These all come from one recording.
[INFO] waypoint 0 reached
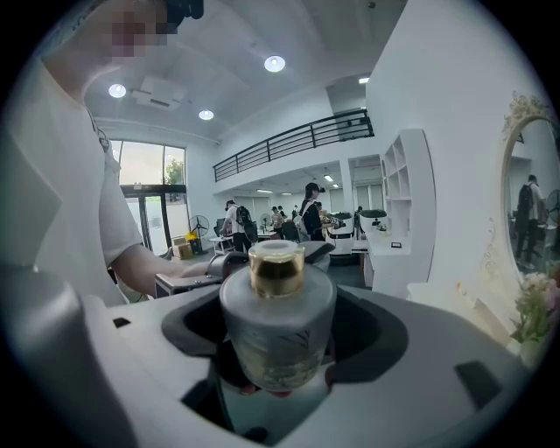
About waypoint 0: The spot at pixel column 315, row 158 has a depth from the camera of 3.17 m.
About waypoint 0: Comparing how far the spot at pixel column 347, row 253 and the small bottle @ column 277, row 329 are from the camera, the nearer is the small bottle @ column 277, row 329.
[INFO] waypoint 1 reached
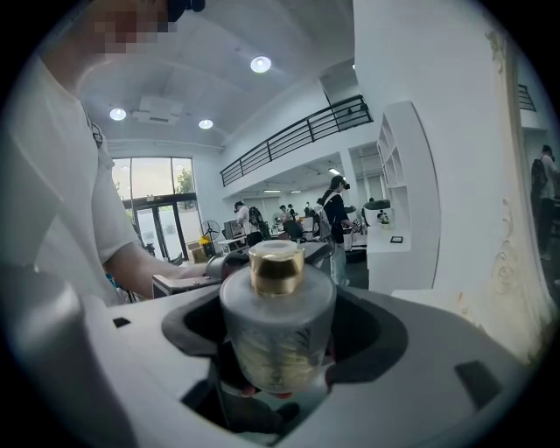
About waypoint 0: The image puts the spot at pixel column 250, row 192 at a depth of 5.82 m.
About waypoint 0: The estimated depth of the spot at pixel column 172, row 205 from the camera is 3.91 m.
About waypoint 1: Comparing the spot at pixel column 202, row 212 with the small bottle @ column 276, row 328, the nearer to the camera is the small bottle @ column 276, row 328.
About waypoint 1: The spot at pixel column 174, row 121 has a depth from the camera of 2.94 m.
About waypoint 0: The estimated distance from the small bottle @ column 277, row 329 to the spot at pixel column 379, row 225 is 2.04 m.
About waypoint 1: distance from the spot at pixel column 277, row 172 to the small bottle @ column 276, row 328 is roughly 4.09 m
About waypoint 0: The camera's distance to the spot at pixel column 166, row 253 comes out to 2.09 m.
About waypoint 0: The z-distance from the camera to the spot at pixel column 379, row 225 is 1.56 m.
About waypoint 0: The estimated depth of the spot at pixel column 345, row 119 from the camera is 2.76 m.
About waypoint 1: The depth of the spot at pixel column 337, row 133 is 2.60 m.
